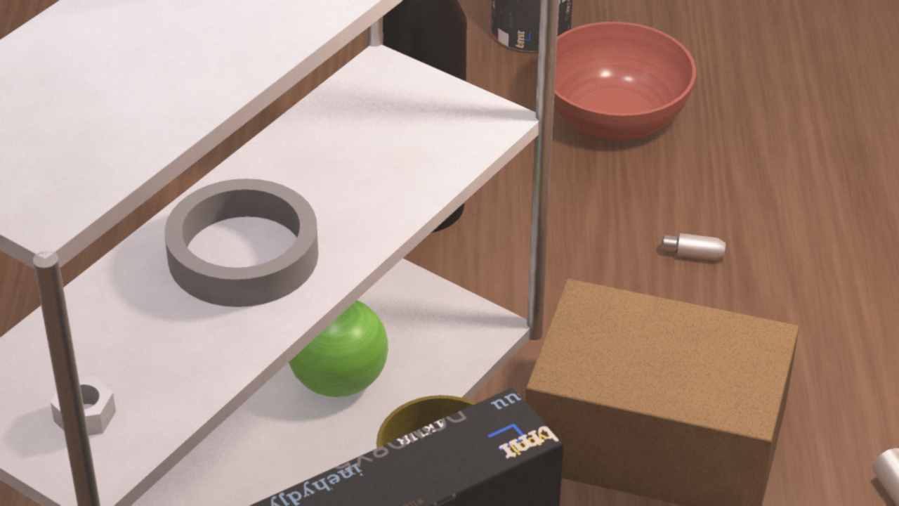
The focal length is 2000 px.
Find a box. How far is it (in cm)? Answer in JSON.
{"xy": [663, 395], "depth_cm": 139.4}
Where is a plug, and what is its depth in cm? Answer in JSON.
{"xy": [694, 247], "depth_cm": 161.4}
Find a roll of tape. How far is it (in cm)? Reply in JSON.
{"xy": [248, 279], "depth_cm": 125.4}
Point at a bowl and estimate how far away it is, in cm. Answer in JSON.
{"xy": [621, 79], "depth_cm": 178.7}
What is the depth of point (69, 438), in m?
1.08
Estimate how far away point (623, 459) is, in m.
1.42
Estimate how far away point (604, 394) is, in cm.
139.4
